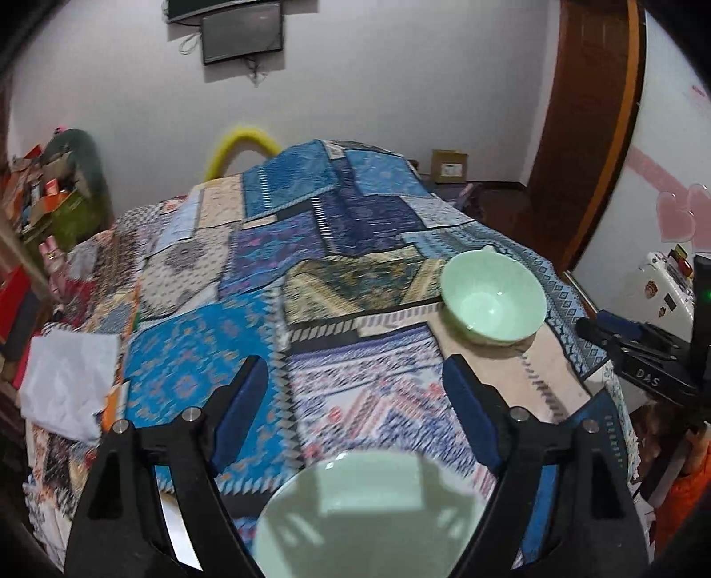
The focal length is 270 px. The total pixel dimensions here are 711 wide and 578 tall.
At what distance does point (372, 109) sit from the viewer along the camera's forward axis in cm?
130.3

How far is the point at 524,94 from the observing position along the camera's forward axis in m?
1.356

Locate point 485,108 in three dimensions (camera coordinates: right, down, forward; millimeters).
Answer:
(878, -1222, 1418)

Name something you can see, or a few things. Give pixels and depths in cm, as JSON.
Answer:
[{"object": "flat pale-green glazed round plate", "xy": [369, 520], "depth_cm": 17.1}]

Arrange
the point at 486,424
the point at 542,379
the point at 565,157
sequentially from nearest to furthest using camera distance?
the point at 486,424 → the point at 542,379 → the point at 565,157

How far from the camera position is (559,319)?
0.311 meters

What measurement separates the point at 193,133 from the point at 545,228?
7.915ft

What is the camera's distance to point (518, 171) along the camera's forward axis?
6.182 ft

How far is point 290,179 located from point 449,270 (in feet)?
1.690

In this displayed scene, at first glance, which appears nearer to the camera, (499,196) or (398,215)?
(398,215)

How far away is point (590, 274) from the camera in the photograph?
96.8 centimetres

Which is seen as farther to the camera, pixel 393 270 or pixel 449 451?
pixel 393 270

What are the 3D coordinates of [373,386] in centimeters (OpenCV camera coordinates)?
(1.7, 9.9, 26.2)

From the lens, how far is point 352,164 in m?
0.665

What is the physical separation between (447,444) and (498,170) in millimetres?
2222

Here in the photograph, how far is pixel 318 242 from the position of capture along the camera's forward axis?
1.668ft

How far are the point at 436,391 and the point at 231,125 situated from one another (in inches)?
59.08

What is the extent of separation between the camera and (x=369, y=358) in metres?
0.291
